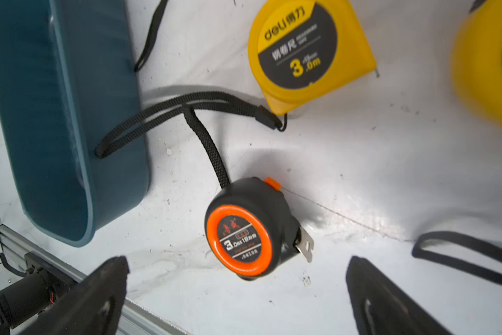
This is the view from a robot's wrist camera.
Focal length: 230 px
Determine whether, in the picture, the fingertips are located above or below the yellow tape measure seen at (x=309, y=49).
In the picture, the fingertips are below the yellow tape measure seen at (x=309, y=49).
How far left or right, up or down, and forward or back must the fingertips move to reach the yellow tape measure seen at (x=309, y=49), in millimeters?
Approximately 34 millimetres right, 73 millimetres up and 58 millimetres forward.
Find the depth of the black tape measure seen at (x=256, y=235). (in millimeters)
It's 129 millimetres away.
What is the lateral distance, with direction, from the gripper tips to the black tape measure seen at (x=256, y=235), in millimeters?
10 millimetres right, more or less.
